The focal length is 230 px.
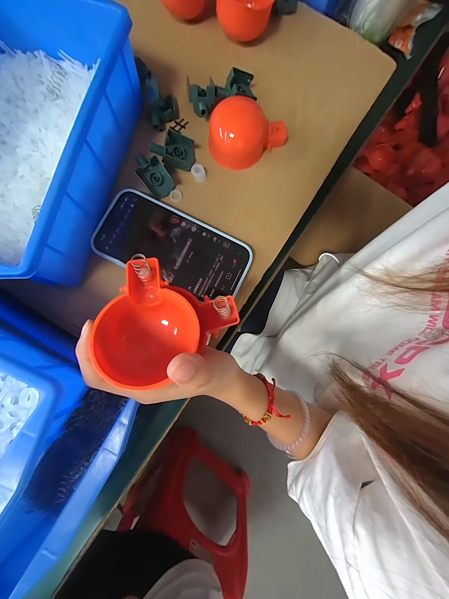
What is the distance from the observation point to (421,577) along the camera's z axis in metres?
0.12

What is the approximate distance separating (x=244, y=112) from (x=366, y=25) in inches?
8.65

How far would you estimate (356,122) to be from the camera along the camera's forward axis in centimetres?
28.3

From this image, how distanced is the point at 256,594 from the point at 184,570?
125.5cm

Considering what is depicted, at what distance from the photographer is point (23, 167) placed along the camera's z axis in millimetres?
217

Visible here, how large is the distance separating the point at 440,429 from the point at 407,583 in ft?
0.26

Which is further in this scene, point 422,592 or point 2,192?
point 2,192

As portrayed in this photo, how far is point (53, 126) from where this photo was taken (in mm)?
222

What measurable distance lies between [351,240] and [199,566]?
70.4 centimetres

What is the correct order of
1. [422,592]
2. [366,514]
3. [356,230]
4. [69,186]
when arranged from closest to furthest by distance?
1. [422,592]
2. [366,514]
3. [69,186]
4. [356,230]

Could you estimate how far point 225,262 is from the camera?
23.3 centimetres

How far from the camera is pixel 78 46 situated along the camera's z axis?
0.736 feet

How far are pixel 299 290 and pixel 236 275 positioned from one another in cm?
20.3

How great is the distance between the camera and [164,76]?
268 millimetres

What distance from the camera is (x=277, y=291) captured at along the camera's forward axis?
40.4cm

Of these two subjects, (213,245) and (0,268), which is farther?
(213,245)

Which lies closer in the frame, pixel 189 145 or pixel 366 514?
pixel 366 514

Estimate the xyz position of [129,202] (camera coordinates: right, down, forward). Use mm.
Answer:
(-95, -97, 234)

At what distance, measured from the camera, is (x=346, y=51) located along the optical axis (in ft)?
0.92

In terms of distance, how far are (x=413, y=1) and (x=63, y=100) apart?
432 mm

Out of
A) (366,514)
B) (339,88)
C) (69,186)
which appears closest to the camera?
(366,514)

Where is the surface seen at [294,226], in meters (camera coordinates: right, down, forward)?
(0.077, -0.080, 0.256)

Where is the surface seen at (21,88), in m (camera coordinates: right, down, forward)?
(-0.204, -0.212, 0.234)
